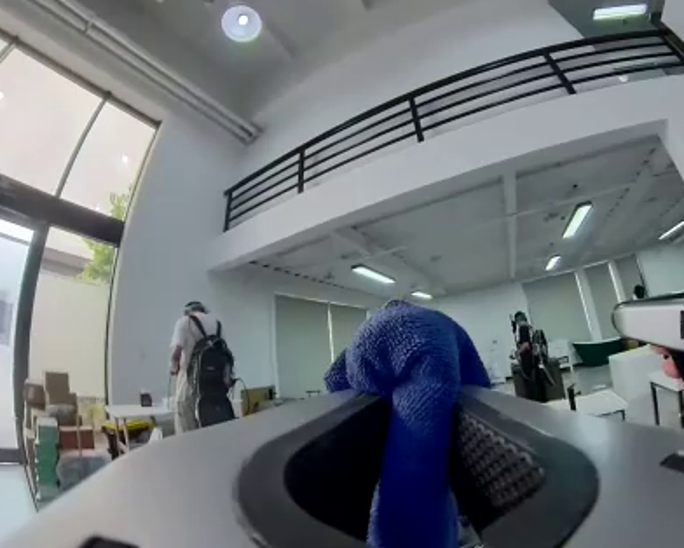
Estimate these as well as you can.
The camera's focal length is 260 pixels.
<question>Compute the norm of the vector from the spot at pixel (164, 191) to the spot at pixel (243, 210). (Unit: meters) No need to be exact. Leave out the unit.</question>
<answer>1.10</answer>
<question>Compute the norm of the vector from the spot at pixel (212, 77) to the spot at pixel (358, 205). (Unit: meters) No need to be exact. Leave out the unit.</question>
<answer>3.71</answer>
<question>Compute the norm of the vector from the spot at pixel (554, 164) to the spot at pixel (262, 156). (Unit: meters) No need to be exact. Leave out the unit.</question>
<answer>3.89</answer>
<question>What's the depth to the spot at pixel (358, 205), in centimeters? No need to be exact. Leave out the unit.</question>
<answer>235</answer>
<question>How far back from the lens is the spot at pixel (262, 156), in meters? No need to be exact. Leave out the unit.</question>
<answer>3.86</answer>
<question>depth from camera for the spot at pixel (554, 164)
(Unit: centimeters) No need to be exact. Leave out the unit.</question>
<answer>192</answer>
